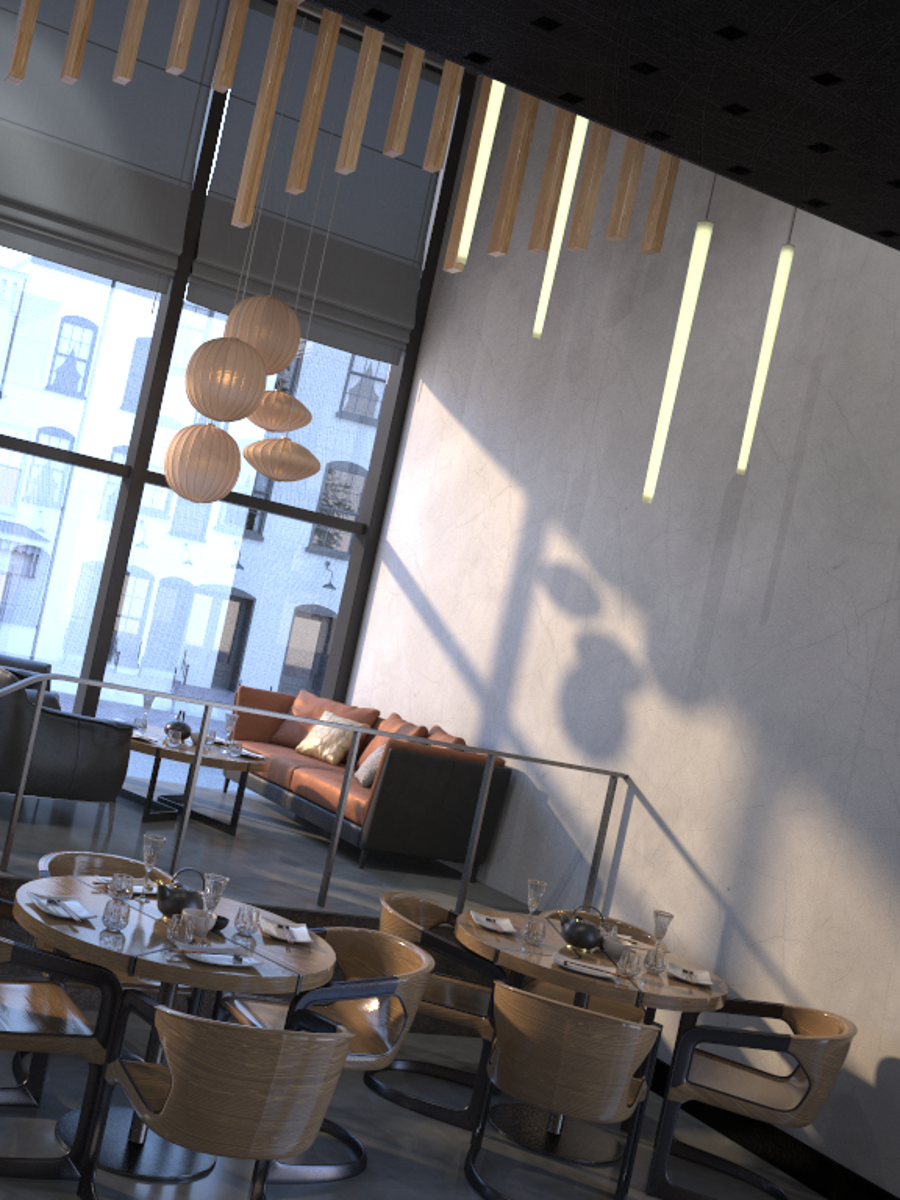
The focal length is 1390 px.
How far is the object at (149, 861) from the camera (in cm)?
488.3
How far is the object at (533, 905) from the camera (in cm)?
568.8
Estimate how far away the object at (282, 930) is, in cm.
479.2
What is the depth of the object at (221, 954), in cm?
428.9
